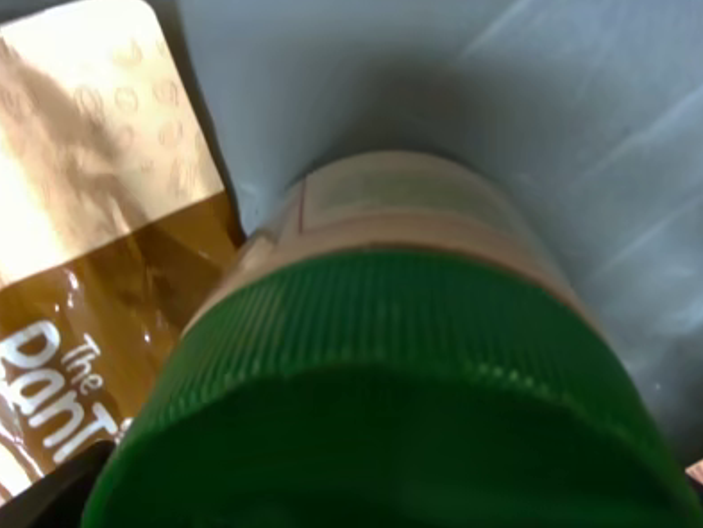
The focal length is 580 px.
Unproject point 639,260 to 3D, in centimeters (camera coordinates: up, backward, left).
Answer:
(0.1, -13.1, -6.5)

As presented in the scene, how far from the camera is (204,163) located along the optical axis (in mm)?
121

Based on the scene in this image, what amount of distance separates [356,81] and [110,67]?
0.159 feet

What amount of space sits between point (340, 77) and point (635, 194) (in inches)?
2.68

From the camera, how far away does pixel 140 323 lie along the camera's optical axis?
0.121 metres

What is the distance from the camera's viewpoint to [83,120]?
4.33 inches

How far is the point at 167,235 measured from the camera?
0.396ft

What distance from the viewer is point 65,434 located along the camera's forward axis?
0.394ft

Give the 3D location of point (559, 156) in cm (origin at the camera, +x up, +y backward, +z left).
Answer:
(2.3, -12.4, -4.4)

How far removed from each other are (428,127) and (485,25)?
2.3 centimetres

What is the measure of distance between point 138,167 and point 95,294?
2.7 centimetres

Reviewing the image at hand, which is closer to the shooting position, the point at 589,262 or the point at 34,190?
the point at 34,190

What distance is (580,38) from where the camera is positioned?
0.115 meters

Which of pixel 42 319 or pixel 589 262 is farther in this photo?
pixel 589 262

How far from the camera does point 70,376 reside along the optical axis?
118 mm

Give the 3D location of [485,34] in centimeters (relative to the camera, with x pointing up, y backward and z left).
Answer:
(4.6, -11.6, -2.7)

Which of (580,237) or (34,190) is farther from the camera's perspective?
(580,237)

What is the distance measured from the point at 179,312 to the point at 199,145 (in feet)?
0.117

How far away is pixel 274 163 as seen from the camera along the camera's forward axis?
12.7cm

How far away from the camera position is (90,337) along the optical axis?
4.62 inches
